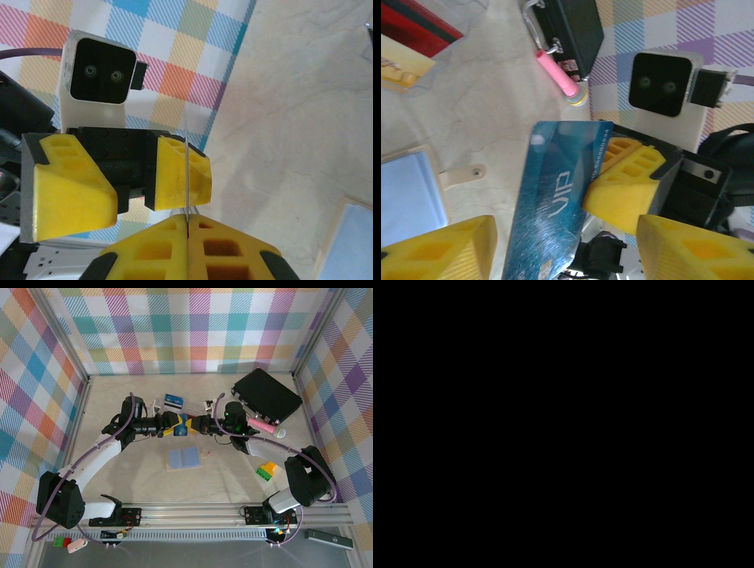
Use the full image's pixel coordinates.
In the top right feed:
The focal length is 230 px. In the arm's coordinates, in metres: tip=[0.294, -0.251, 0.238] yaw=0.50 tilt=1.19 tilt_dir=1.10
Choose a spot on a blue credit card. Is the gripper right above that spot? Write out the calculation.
Blue credit card: pixel (556, 199)
Where the gripper would land: (552, 225)
Error right in the picture: about -0.002 m
Error up in the picture: about 0.011 m
Picture right, in the arm's axes = (cos(yaw), sin(yaw)) = (cos(0.50), sin(0.50)) = (0.878, 0.479)
Picture up, in the arm's axes = (-sin(yaw), cos(yaw)) = (-0.479, 0.878)
Move = error right * picture right + error up * picture up = -0.002 * (0.878, 0.479) + 0.011 * (-0.479, 0.878) = (-0.007, 0.009) m
New position = tip + move = (0.294, -0.251) + (-0.007, 0.009) = (0.287, -0.242) m
Length of the move = sqrt((-0.007)^2 + 0.009^2) = 0.011 m
Lined up (within 0.02 m)? 0.011 < 0.02, so yes
